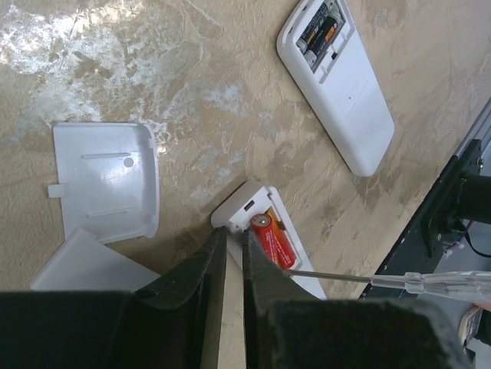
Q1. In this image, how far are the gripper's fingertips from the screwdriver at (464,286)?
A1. approx 10.3 centimeters

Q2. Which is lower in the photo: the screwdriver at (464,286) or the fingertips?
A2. the screwdriver at (464,286)

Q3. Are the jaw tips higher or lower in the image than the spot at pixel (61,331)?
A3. higher

